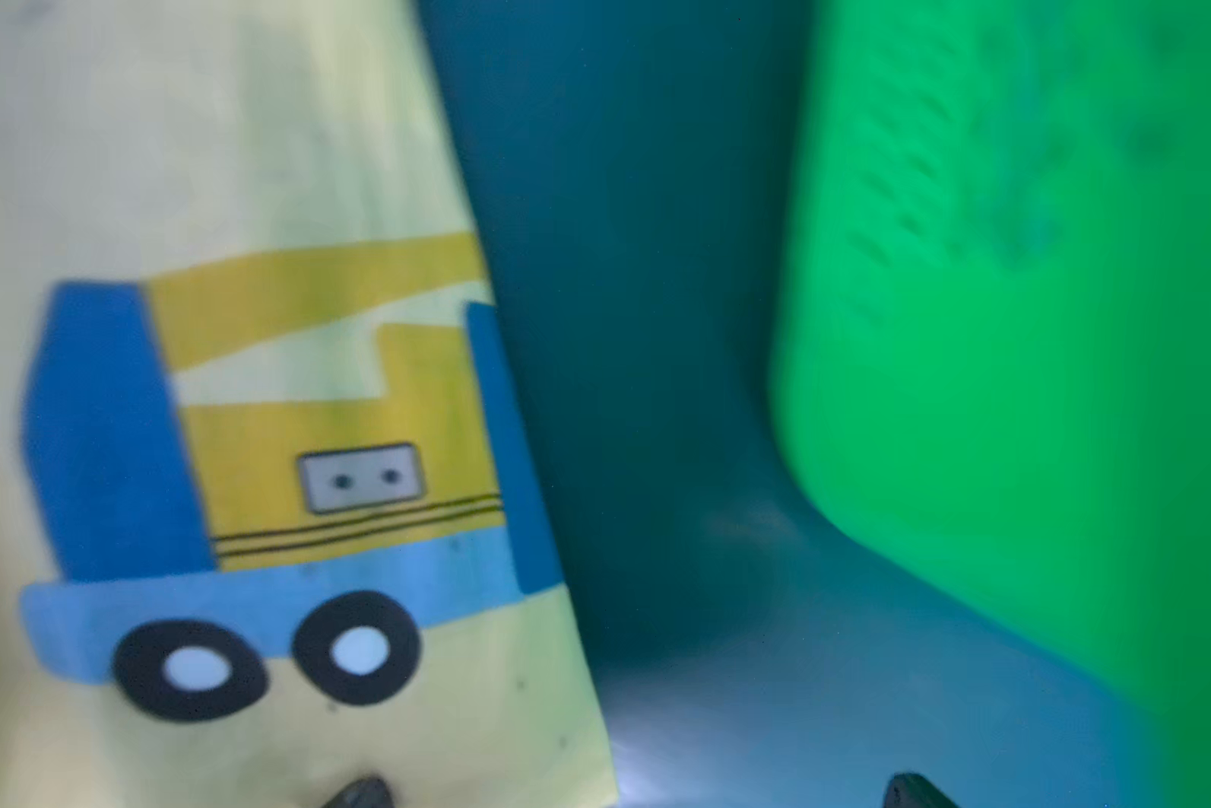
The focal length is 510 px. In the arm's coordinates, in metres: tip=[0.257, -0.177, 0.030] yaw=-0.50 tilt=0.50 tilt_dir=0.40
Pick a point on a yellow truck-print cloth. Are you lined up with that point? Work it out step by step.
Yellow truck-print cloth: pixel (248, 600)
Spot straight below the gripper: (623, 716)
Error right in the picture ≈ -0.065 m
Error up in the picture ≈ 0.031 m
Picture right, in the arm's axes = (cos(yaw), sin(yaw)) = (cos(-0.50), sin(-0.50)) = (0.878, -0.479)
Picture up, in the arm's axes = (-sin(yaw), cos(yaw)) = (0.479, 0.878)
Move = error right · picture right + error up · picture up = -0.065 · (0.878, -0.479) + 0.031 · (0.479, 0.878) = (-0.042, 0.058) m
New position = tip + move = (0.257, -0.177) + (-0.042, 0.058) = (0.215, -0.119) m
Distance to move = √((-0.042)² + 0.058²) = 0.072 m
Lined up (within 0.02 m)? 0.072 ≥ 0.02, so no
